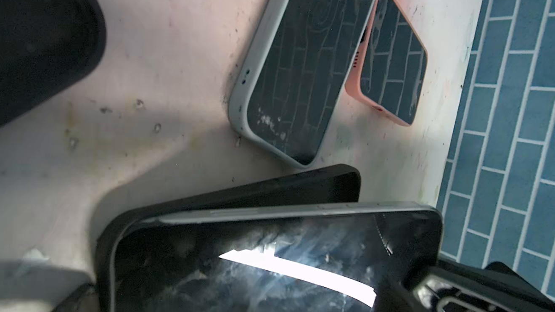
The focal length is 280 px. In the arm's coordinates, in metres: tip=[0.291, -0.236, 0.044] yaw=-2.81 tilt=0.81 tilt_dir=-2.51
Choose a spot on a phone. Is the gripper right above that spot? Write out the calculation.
Phone: pixel (236, 291)
Spot straight below the gripper: (224, 287)
Offset right in the picture: about 0.004 m
Offset up in the picture: about -0.003 m
Picture right, in the arm's axes = (cos(yaw), sin(yaw)) = (cos(-2.81), sin(-2.81)) = (-0.946, -0.326)
Picture up, in the arm's axes = (-sin(yaw), cos(yaw)) = (0.326, -0.946)
Move = offset right * picture right + offset up * picture up = 0.004 * (-0.946, -0.326) + (-0.003) * (0.326, -0.946) = (-0.005, 0.002) m
Target = tip + move = (0.291, -0.236) + (-0.005, 0.002) = (0.286, -0.234) m
Length of the move = sqrt((-0.005)^2 + 0.002^2) = 0.005 m
Lined up (within 0.02 m)? 0.005 < 0.02, so yes
